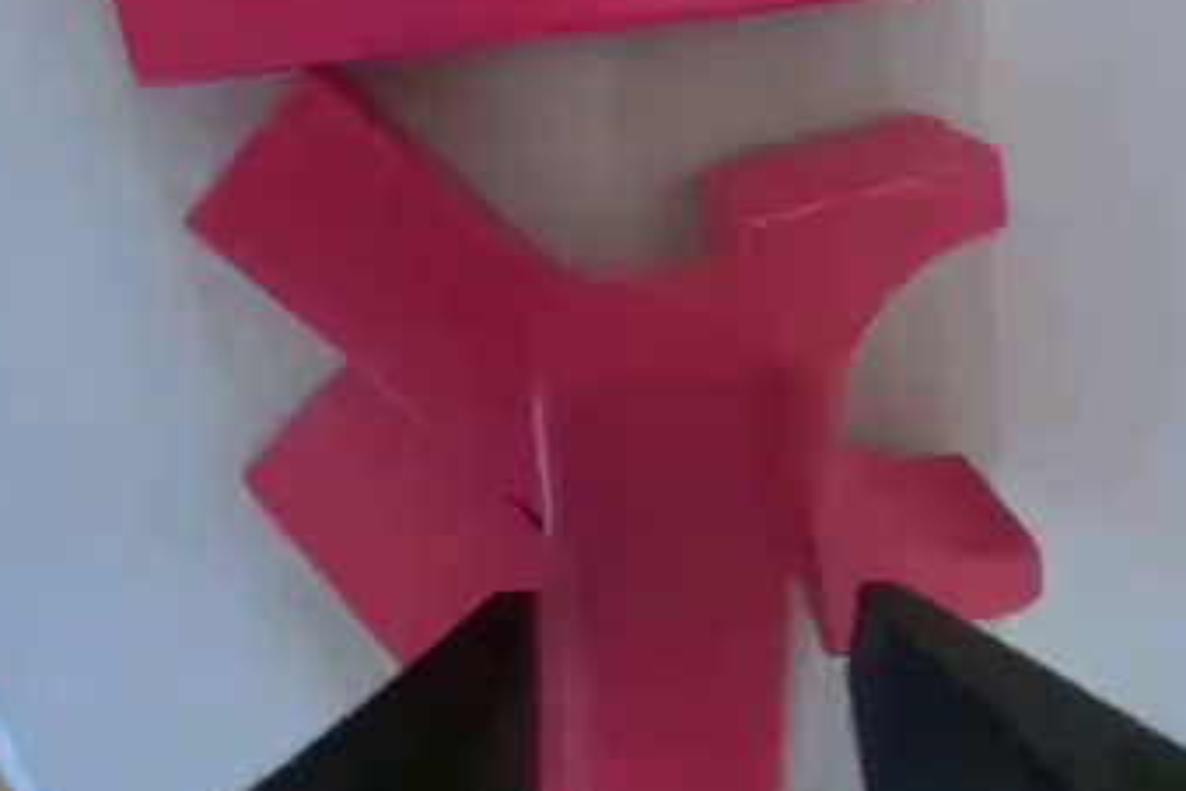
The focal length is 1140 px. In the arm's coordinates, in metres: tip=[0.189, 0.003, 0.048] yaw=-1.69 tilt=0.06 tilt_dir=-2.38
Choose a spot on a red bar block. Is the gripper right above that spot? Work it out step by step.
Red bar block: at (669, 614)
Where the gripper would land: (685, 624)
Offset right in the image ≈ -0.001 m
Offset up in the image ≈ 0.001 m
Image right, in the arm's axes = (cos(yaw), sin(yaw)) = (cos(-1.69), sin(-1.69)) = (-0.119, -0.993)
Image up, in the arm's axes = (-sin(yaw), cos(yaw)) = (0.993, -0.119)
Move = offset right · image right + offset up · image up = -0.001 · (-0.119, -0.993) + 0.001 · (0.993, -0.119) = (0.001, 0.001) m
New position = tip + move = (0.189, 0.003) + (0.001, 0.001) = (0.190, 0.004) m
Length of the move = √(0.001² + 0.001²) = 0.001 m
Lined up (within 0.02 m)? 0.001 < 0.02, so yes
